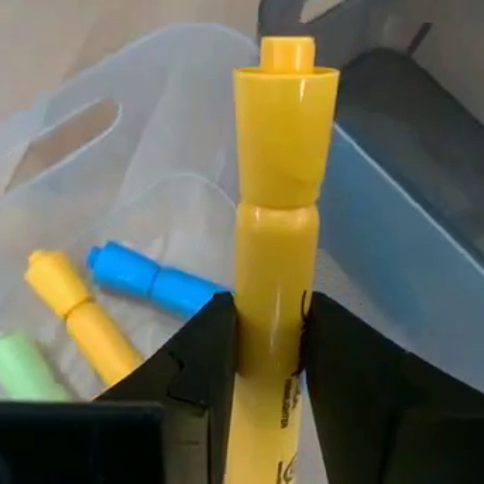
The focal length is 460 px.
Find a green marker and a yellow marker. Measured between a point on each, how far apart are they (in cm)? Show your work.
Green marker: at (13, 360), depth ≈ 16.5 cm
Yellow marker: at (51, 275), depth ≈ 17.7 cm
Gap across the image ≈ 3.1 cm
Depth gap = 17.7 - 16.5 = 1.2 cm
Distance = sqrt(gap across the image^2 + depth gap^2) = sqrt(3.1^2 + 1.2^2) = 3.3 cm
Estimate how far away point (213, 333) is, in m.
0.081
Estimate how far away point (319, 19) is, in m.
0.201
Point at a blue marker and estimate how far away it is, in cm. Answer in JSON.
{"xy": [126, 273], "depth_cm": 18.5}
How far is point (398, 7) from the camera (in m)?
0.234
